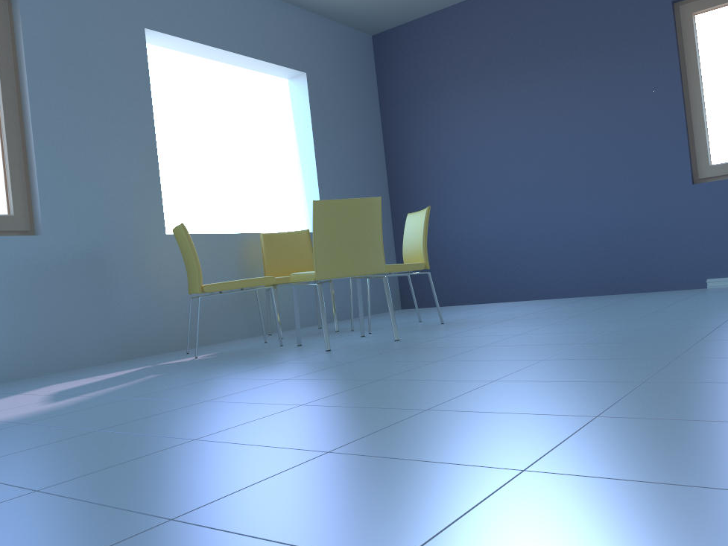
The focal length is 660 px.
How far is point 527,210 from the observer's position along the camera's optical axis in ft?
17.1

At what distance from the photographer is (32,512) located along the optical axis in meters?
1.06

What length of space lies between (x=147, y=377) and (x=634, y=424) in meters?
2.12

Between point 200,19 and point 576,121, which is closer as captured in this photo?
point 200,19

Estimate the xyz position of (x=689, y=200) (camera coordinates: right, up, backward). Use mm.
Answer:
(2225, 494, -4507)

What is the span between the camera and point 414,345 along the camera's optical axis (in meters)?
2.91

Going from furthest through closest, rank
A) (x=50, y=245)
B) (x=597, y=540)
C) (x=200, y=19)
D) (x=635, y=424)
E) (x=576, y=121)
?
(x=576, y=121)
(x=200, y=19)
(x=50, y=245)
(x=635, y=424)
(x=597, y=540)

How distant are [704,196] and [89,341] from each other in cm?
398

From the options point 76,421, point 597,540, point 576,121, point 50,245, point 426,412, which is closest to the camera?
point 597,540

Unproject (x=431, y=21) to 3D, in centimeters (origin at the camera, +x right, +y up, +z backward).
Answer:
(58, 214, -562)

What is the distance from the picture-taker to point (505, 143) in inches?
208

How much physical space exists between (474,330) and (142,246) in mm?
1986

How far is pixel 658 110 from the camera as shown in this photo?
4.59 meters

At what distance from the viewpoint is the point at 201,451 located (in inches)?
53.3

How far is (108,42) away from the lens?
12.5ft

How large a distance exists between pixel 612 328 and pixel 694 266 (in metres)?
2.20

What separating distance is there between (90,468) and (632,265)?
4.26 m

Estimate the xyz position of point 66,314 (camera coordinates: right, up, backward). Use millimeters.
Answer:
(-1559, -219, -3472)

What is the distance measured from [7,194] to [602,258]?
3.89 metres

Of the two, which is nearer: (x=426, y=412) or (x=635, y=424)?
(x=635, y=424)

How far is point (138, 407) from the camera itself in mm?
2012

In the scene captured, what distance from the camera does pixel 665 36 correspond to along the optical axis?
454 centimetres
